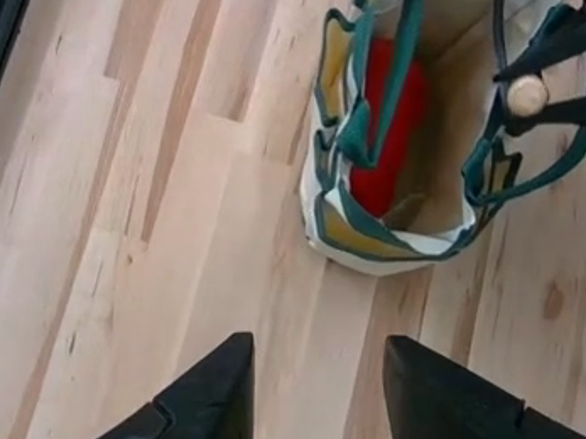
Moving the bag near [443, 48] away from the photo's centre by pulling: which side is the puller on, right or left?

Right.

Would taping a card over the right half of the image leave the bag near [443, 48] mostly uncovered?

No.

